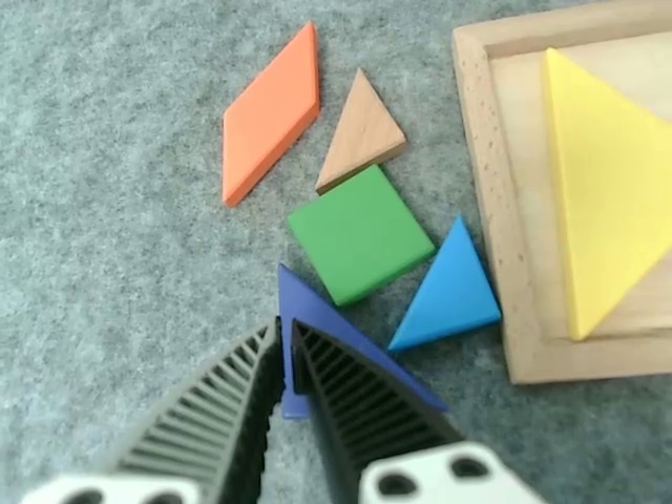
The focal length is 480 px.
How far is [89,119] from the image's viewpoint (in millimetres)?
187

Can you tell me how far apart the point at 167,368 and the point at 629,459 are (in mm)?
141

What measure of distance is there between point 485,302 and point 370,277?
34mm

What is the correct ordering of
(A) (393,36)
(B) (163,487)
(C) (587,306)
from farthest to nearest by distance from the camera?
1. (A) (393,36)
2. (C) (587,306)
3. (B) (163,487)

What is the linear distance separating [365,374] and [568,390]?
7.6cm

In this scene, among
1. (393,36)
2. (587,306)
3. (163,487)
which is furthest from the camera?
(393,36)

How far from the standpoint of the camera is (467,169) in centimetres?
16.2

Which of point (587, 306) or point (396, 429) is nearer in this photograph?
point (396, 429)

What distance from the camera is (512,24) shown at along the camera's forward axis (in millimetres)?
155

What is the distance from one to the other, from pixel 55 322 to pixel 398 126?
138mm

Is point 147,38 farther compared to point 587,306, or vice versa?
point 147,38

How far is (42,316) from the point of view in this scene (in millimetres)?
167

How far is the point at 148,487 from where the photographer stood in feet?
0.227

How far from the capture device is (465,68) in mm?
153

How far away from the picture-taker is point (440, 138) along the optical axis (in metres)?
0.167

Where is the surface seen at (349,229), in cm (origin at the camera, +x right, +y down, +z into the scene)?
(0.8, -0.5, 14.9)

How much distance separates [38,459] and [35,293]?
0.182 ft

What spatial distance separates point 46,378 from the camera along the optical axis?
0.161 m

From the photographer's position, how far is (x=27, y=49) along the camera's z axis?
0.661ft

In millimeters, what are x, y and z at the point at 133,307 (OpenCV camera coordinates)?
(-65, 21, 164)

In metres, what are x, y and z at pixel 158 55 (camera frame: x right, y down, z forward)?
(-0.067, -0.076, 0.191)

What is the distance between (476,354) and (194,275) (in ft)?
0.313

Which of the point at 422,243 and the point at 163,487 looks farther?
the point at 422,243
